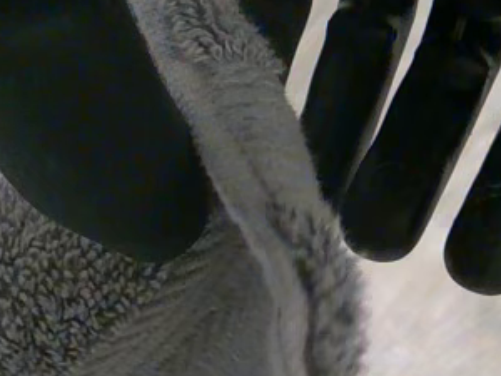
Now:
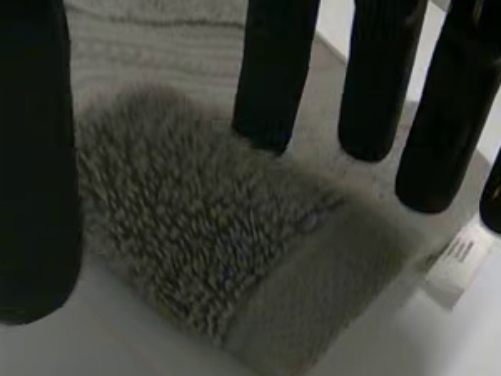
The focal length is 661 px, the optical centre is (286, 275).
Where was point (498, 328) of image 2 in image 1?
out of view
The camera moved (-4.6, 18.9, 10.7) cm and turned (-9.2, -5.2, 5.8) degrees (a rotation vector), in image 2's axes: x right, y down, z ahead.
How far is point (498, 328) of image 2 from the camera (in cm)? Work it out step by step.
Same point in image 1: out of view, so can't triangulate
Depth by eye ~ 30.2 cm
